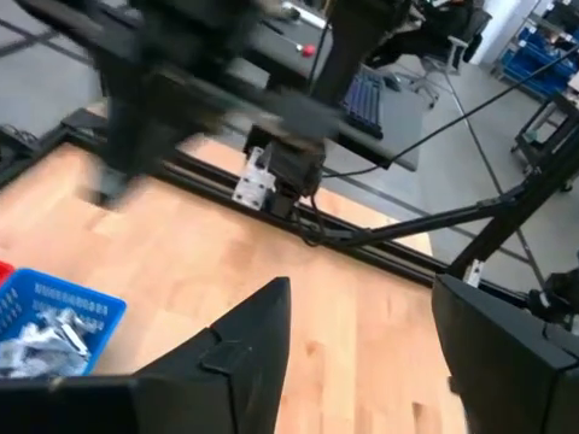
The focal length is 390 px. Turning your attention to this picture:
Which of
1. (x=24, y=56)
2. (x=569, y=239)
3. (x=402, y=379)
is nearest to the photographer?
(x=402, y=379)

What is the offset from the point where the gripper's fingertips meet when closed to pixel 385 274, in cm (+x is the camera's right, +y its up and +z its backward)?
(16.0, -8.7, -60.8)

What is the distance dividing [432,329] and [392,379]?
15.1cm

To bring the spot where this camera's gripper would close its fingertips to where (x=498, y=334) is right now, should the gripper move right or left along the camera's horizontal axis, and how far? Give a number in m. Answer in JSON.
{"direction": "right", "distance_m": 0.019}

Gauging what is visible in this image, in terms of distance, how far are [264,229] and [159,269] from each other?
0.197 meters

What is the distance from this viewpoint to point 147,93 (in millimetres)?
199

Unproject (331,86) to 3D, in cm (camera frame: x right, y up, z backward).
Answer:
(5.7, 17.8, -53.0)

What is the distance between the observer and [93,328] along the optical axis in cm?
42.9

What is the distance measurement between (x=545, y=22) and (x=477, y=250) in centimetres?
582.1

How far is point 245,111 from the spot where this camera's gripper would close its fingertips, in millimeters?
126

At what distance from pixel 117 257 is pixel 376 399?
399 mm

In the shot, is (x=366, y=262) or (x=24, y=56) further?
(x=24, y=56)

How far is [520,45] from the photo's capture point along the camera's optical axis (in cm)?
509.4

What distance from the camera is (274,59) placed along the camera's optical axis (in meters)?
0.924

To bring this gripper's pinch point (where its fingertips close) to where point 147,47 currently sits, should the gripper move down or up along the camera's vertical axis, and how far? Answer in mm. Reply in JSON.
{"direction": "up", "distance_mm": 102}

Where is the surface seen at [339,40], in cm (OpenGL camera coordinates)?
(6.4, 22.4, -49.3)

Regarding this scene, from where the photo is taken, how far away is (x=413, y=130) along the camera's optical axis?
1100 millimetres

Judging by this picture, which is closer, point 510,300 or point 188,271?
point 188,271

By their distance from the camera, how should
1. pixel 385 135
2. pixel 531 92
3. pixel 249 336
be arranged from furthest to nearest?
pixel 531 92
pixel 385 135
pixel 249 336

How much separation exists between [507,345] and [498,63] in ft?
21.205

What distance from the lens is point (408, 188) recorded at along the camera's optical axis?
280.2cm

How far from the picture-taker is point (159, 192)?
65.8 cm

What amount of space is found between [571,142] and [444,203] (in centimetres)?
243.7

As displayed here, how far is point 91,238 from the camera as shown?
547 millimetres

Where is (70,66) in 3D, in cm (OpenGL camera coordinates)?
(-124.5, 85.9, -233.6)

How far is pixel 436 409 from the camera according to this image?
1.780 feet

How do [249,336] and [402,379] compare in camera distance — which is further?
[402,379]
